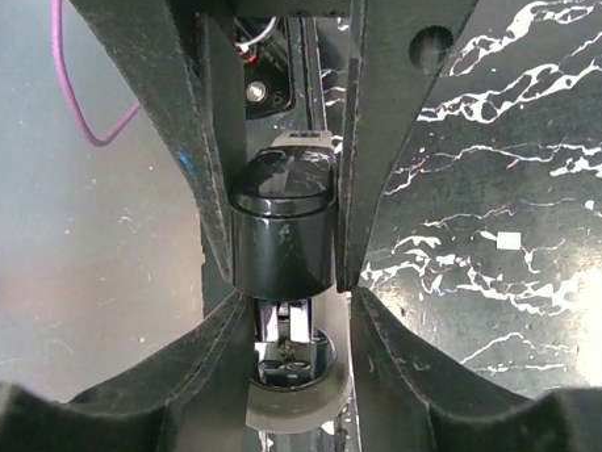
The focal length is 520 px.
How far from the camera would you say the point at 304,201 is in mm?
119

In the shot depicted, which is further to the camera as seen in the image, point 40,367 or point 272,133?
point 40,367

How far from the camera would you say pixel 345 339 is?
0.14 m

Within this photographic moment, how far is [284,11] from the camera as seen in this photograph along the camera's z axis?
147mm

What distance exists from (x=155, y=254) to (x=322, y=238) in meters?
0.42

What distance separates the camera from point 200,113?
0.11 meters

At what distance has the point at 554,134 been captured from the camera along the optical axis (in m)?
0.39

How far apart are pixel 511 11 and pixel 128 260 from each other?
16.75 inches

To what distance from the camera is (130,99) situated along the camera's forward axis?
565 mm

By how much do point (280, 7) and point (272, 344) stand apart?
3.65 inches

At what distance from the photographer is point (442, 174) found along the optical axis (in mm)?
421

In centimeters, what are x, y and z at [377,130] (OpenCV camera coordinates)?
(1.6, -2.0, 10.8)

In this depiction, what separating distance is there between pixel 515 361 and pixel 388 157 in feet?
1.05

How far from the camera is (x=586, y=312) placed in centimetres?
36.5

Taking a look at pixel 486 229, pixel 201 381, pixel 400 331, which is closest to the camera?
pixel 201 381

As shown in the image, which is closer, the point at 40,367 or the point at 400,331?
the point at 400,331

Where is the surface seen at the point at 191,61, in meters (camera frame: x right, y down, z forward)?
(-0.022, -0.033, 0.103)

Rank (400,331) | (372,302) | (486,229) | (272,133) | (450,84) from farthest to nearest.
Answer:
(272,133) → (450,84) → (486,229) → (372,302) → (400,331)

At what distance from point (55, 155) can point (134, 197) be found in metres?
0.13

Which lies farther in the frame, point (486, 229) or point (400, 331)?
point (486, 229)

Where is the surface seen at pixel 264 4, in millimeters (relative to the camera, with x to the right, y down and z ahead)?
(-10, -61, 142)

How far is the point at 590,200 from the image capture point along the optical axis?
0.38 metres

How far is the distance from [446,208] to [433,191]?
1.8 cm
